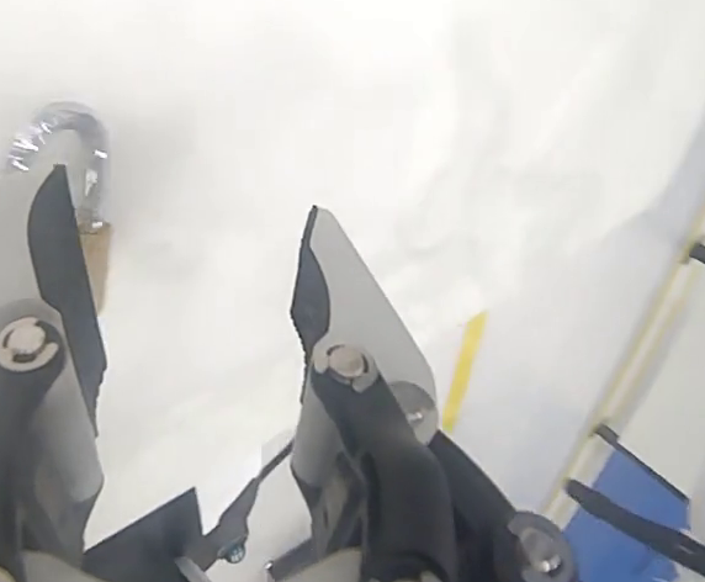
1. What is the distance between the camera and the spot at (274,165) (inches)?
8.4
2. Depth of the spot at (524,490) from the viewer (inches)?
142.2
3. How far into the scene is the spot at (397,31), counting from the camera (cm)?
21.7
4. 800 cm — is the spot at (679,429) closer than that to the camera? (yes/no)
yes
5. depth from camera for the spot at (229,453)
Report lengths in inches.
13.1
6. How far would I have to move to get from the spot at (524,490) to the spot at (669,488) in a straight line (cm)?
79.5
